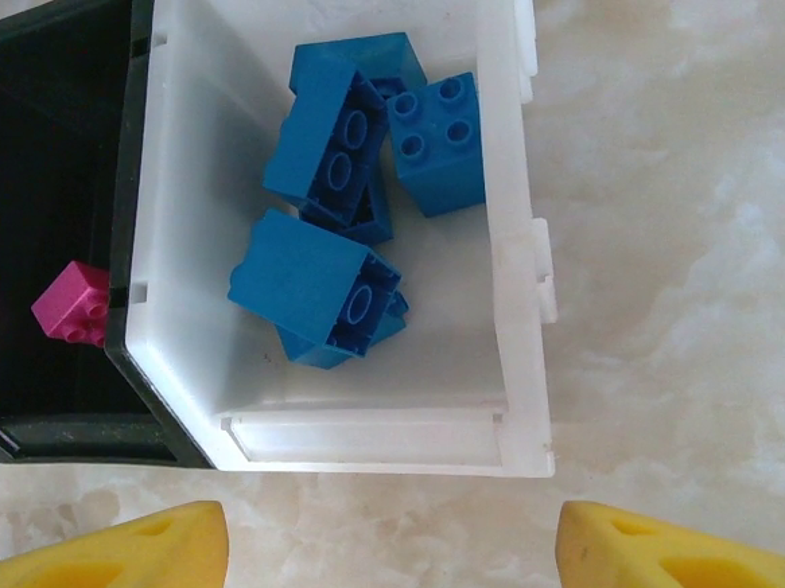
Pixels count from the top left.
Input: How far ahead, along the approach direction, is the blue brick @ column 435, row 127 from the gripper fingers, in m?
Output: 0.121 m
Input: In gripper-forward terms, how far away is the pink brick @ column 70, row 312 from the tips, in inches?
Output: 5.7 in
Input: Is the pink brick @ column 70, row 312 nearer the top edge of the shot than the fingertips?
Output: yes
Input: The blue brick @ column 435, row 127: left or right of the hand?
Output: right
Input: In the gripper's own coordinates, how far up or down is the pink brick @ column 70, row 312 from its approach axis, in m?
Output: down by 0.023 m
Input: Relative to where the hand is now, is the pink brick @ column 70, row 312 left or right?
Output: left
